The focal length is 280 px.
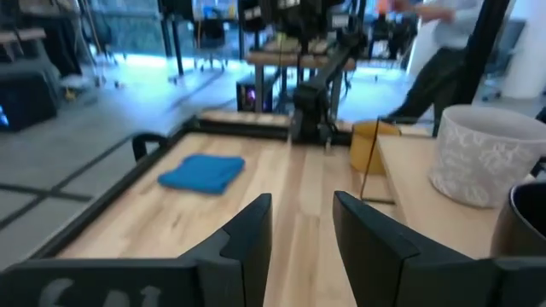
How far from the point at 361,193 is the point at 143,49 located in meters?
5.034

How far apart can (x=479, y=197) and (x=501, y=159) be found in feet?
0.165

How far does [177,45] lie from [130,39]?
2.876ft

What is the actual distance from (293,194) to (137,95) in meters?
3.752

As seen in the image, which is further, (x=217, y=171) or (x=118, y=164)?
(x=118, y=164)

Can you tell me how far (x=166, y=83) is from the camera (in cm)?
415.3

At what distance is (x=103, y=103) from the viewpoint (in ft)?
11.071

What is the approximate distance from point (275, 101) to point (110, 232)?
272.6 centimetres

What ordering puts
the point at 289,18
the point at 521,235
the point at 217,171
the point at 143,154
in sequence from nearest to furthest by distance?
1. the point at 521,235
2. the point at 289,18
3. the point at 217,171
4. the point at 143,154

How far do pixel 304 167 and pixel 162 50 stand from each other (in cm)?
475.2

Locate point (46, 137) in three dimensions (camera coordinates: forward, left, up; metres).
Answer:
(2.579, 2.162, 0.176)

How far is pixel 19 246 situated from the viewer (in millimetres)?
1455

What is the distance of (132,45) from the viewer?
4575 millimetres

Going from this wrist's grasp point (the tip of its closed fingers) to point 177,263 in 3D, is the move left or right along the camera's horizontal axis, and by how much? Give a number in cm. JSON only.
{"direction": "left", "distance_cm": 2.3}

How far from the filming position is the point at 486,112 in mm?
379

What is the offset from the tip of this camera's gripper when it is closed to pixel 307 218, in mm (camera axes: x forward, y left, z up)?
(408, -49, -98)

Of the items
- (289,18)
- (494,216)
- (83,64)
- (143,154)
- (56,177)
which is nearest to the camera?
(494,216)

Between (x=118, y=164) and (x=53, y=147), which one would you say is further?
(x=53, y=147)

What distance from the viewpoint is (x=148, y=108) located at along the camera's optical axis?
10.724 feet

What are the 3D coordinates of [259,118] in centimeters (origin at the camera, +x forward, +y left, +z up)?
(91.6, 5.3, 12.7)

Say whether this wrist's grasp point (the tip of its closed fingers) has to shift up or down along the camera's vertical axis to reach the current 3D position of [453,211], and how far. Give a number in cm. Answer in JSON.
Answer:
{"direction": "down", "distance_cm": 4.4}

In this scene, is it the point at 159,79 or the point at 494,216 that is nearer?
the point at 494,216

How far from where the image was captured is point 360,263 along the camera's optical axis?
7.9 centimetres

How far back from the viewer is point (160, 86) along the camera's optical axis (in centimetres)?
402.0

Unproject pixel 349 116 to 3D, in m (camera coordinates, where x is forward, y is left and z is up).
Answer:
(3.011, -0.802, 0.436)

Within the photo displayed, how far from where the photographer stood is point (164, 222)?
1.634 ft

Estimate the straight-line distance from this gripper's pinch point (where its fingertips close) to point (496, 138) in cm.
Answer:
27.5
